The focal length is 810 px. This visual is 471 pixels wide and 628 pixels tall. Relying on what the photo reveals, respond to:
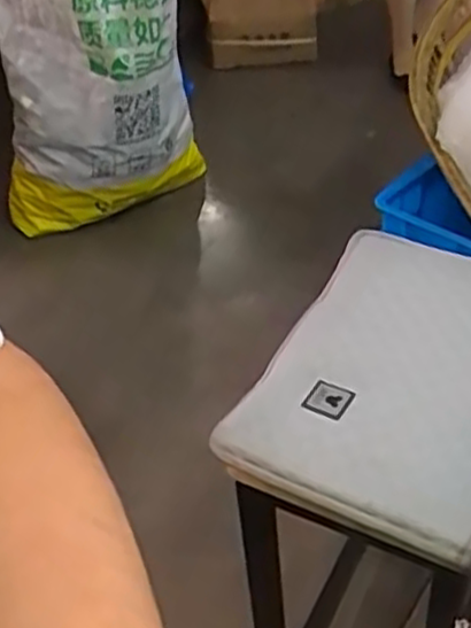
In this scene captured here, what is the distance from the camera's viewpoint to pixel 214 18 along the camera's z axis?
2.446m

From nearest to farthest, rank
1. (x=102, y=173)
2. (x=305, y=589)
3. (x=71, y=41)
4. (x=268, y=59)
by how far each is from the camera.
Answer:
(x=305, y=589), (x=71, y=41), (x=102, y=173), (x=268, y=59)

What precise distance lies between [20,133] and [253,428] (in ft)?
4.209

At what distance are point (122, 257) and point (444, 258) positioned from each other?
3.792 ft

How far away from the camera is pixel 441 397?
717mm

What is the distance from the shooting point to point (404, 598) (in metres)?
1.094

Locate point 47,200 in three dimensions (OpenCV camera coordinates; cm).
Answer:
(-42.4, -25.7, 183.0)

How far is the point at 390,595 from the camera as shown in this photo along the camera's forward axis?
1.106 m

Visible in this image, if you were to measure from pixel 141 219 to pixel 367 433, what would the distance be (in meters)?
1.292

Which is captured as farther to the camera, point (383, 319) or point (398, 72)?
point (398, 72)

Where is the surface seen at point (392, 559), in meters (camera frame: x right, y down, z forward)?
(0.209, 0.328, 1.096)

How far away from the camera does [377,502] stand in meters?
0.623

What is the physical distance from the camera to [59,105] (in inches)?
65.05

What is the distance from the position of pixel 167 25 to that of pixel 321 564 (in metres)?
1.017

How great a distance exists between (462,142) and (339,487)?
80.2 centimetres

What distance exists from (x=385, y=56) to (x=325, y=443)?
2.192m

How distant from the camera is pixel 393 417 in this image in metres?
0.703

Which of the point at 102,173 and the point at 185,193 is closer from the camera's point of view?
the point at 102,173

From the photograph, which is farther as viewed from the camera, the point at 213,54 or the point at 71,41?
the point at 213,54

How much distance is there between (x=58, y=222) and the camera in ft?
6.114

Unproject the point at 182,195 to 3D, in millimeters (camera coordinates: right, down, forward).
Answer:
(-126, -279, 1907)

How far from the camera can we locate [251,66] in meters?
2.432

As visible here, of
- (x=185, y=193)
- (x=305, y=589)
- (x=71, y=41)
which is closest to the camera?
(x=305, y=589)
